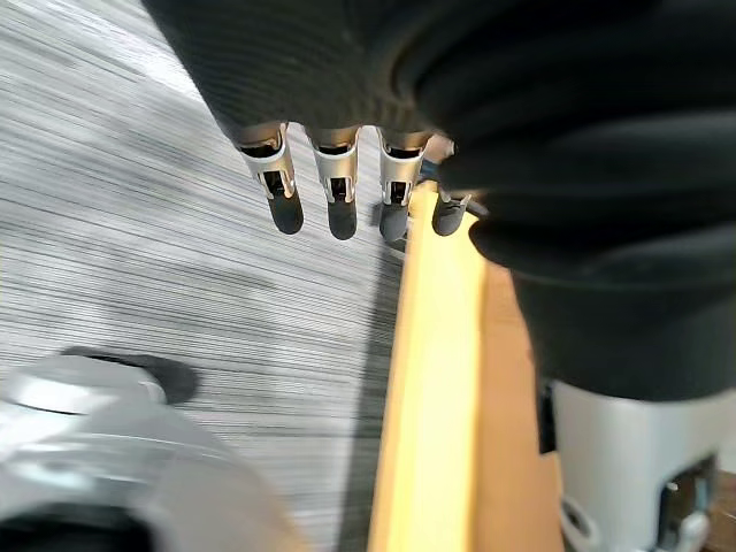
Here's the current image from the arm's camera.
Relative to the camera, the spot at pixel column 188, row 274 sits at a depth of 545 mm.
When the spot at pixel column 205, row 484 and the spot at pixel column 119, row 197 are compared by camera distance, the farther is the spot at pixel column 119, row 197.
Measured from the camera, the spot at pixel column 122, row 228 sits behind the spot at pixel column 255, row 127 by 409 mm.
